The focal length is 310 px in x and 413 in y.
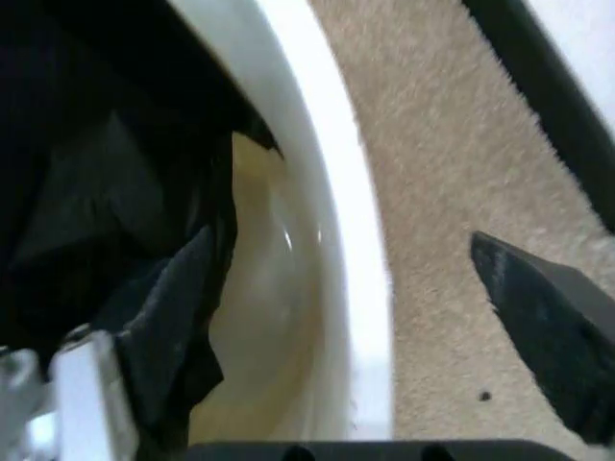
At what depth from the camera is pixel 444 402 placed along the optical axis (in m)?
0.332

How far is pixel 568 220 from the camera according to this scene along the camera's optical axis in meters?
0.321

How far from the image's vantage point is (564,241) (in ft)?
1.052

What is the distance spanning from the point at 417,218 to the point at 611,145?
16.8cm

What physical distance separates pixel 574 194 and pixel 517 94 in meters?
0.098

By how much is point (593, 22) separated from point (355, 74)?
0.663 ft

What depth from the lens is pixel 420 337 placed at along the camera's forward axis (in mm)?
336

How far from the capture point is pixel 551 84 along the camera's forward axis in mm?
294

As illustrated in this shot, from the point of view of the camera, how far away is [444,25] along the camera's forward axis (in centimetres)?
34.6

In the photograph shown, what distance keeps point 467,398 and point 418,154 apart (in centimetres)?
20.5

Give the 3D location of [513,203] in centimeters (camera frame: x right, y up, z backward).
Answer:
(22.5, 2.2, -33.1)

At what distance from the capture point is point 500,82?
335mm

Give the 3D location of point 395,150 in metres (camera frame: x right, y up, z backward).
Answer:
(0.101, 0.067, -0.345)

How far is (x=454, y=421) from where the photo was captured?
1.083 feet

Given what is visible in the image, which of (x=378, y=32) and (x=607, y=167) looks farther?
(x=378, y=32)

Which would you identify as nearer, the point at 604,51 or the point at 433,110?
the point at 604,51

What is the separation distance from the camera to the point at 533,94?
12.42 inches

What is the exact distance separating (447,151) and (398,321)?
150 mm

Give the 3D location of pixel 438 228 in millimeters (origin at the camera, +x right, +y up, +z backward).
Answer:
(146, 2, -339)

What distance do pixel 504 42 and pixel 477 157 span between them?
8.9cm
